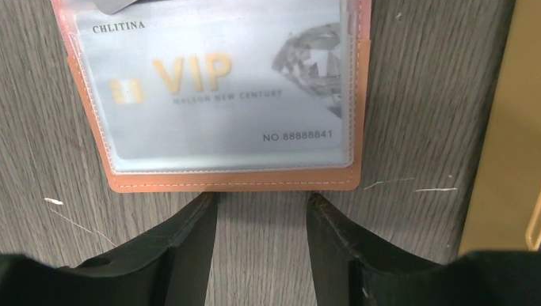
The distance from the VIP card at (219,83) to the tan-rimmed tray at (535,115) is 10 cm.
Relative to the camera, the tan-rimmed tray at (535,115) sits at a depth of 10 cm.
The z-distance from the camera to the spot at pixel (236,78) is 12 cm.
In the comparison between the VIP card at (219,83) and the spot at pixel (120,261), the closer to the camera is the spot at pixel (120,261).
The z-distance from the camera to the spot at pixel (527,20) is 10 cm.
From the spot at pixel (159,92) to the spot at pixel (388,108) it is 8 cm.
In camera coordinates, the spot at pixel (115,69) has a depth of 12 cm.
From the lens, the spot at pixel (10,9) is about 12 cm away.
